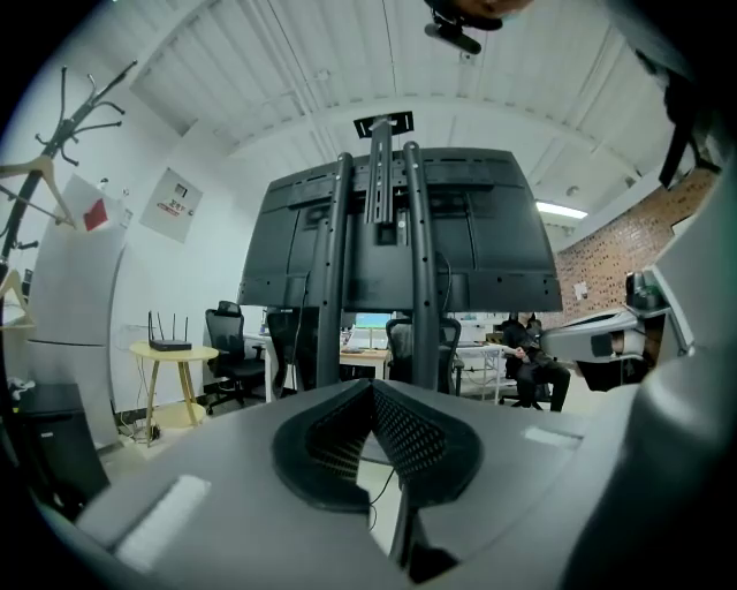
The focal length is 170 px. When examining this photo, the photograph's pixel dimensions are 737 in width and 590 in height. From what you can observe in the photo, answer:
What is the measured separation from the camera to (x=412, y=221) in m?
0.366

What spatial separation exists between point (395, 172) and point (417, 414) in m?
0.578

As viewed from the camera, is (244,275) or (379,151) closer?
(379,151)

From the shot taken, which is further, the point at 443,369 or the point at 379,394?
the point at 443,369

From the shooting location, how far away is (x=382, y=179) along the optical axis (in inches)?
17.91

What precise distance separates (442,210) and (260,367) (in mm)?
2056

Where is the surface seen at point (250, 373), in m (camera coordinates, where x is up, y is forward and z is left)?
(-0.743, 1.375, 1.104)

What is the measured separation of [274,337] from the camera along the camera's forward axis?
3.767ft

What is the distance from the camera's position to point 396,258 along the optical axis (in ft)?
1.497

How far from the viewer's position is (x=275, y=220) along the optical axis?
0.659m

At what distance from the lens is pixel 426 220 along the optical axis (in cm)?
35.0

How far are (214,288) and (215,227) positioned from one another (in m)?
0.673

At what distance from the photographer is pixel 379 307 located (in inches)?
17.35

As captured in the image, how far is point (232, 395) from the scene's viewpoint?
148.2 cm

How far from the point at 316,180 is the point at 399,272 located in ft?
1.454

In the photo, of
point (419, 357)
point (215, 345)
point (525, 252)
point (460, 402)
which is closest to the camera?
point (460, 402)

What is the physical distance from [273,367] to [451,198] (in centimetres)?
149.7

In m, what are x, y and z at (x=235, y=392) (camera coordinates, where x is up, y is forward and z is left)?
(-1.080, 1.503, 1.465)

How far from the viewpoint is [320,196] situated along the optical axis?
505mm

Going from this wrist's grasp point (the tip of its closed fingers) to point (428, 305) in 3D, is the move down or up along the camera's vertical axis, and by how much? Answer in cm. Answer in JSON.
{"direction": "up", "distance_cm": 3.3}

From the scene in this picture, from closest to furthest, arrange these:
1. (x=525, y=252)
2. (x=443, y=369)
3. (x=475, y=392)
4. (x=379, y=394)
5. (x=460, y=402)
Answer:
(x=460, y=402)
(x=379, y=394)
(x=525, y=252)
(x=443, y=369)
(x=475, y=392)

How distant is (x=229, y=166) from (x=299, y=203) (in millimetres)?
2135

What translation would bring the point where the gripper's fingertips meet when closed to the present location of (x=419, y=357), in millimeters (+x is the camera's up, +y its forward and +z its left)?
(-64, 197, -89)

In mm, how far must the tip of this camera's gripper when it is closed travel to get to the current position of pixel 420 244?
298

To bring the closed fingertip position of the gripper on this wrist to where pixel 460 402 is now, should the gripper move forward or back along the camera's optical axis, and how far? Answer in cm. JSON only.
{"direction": "back", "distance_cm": 4.5}

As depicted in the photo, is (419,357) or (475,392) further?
(475,392)

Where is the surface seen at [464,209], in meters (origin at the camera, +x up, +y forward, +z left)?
(0.268, 0.467, -0.301)
